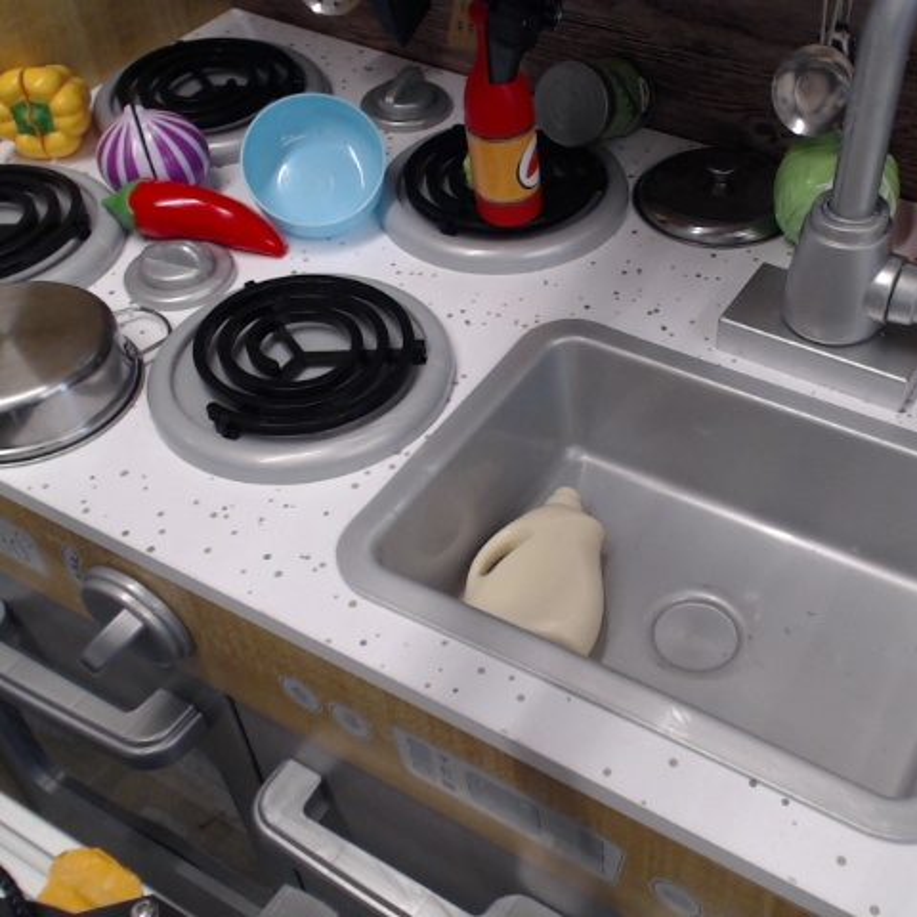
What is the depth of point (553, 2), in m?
0.464
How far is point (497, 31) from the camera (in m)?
0.470
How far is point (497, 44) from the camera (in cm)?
47.8
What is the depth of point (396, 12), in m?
0.509
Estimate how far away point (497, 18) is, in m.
0.462
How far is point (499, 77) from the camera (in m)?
0.501
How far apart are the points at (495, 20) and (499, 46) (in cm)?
1.6
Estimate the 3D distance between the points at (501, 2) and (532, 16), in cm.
1.4
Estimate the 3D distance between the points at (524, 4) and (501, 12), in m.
0.010
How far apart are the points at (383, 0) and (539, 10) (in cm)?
7.7
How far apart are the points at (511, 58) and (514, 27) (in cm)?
2.0
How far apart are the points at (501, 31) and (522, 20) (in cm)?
1.0
